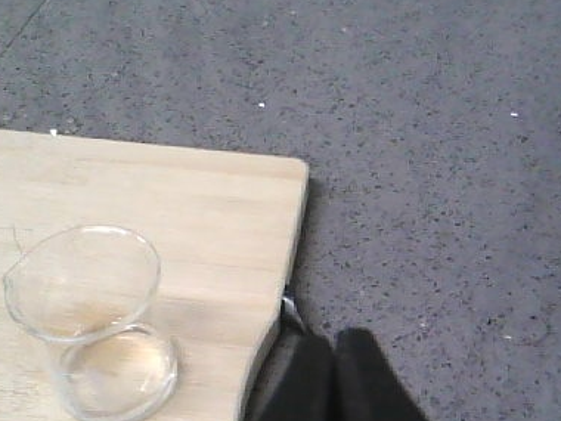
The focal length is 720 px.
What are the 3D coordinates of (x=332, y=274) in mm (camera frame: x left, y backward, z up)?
(-25, -343, -30)

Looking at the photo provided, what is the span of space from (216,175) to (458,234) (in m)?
0.13

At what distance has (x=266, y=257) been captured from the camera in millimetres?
329

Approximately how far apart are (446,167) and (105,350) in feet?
0.67

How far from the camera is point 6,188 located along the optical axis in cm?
36.7

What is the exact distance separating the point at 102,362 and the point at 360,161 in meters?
0.18

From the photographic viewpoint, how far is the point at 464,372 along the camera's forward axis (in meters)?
0.30

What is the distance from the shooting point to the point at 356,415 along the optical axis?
87 millimetres

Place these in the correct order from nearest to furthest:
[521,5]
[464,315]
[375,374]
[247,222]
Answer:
[375,374]
[464,315]
[247,222]
[521,5]

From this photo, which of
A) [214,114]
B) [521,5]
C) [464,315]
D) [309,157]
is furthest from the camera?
[521,5]

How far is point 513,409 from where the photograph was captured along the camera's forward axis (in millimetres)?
290

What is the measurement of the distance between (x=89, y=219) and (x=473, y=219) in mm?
189

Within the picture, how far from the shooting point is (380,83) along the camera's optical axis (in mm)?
450

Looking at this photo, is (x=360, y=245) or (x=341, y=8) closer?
(x=360, y=245)

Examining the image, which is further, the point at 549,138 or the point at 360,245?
the point at 549,138

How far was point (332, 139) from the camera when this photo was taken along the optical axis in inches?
16.28

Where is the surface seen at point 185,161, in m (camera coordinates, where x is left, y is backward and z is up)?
(0.049, -0.377, 0.025)

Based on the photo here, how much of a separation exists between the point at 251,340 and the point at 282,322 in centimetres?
2.2

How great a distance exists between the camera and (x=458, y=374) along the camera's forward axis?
30.2 cm

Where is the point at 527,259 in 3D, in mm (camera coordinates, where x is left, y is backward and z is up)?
(-120, -345, -24)

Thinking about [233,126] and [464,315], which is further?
[233,126]

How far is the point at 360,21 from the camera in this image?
0.50m

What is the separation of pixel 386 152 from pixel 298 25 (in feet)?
0.47
